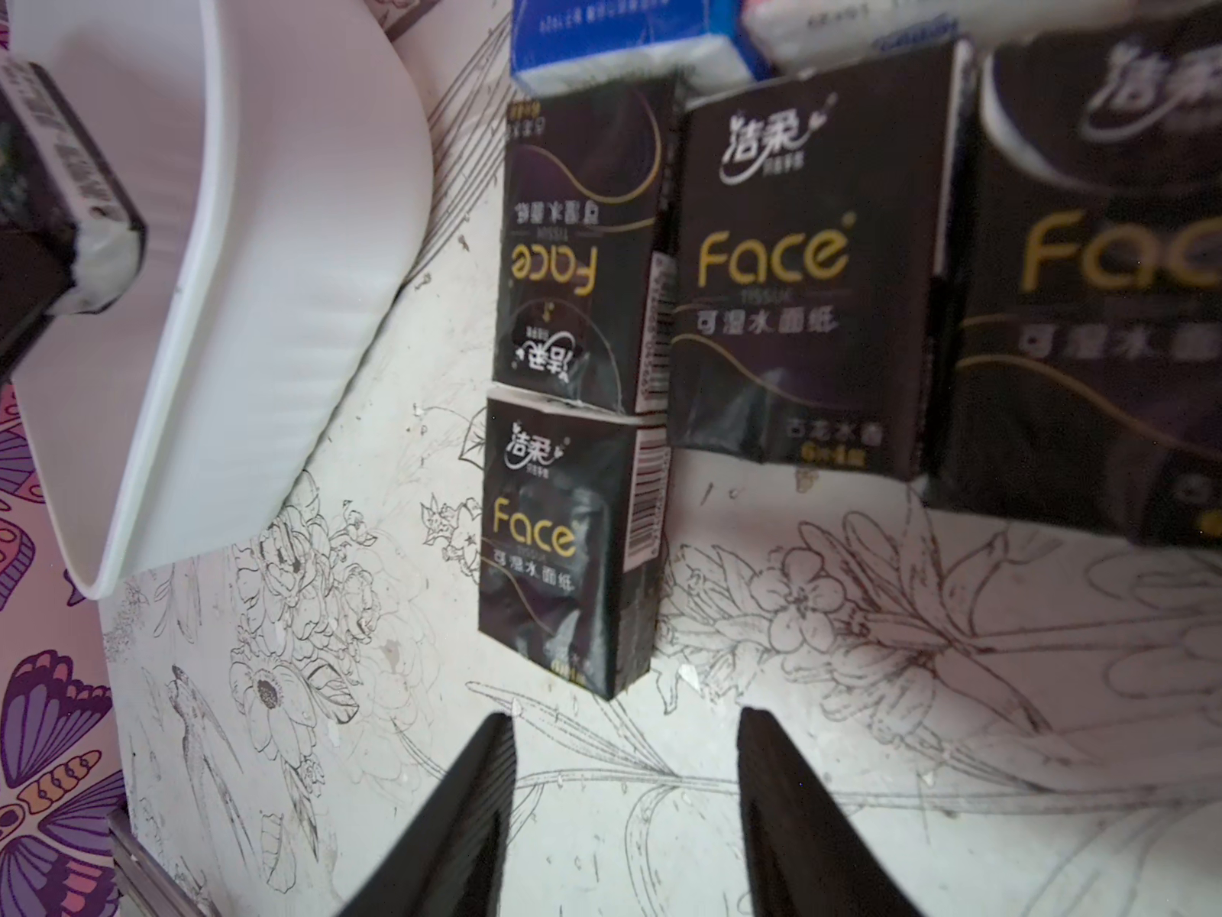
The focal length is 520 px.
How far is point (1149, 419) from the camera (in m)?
0.066
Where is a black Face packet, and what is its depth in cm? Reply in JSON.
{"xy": [819, 160], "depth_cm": 8.4}
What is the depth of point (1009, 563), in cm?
9.5
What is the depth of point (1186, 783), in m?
0.084
